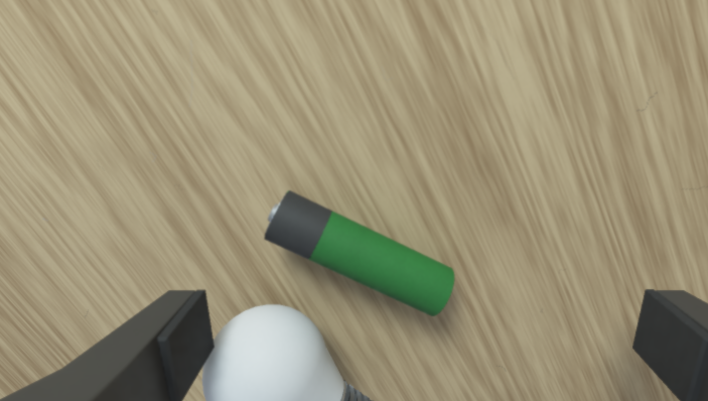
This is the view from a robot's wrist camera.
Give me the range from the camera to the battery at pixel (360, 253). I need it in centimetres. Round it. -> About 10 cm.
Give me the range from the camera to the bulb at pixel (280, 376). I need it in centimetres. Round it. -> About 9 cm.
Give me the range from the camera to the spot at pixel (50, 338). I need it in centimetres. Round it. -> About 13 cm.
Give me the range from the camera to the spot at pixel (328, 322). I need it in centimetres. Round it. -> About 12 cm.
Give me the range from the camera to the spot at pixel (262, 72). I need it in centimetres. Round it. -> About 10 cm.
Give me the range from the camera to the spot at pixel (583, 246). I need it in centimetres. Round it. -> About 11 cm.
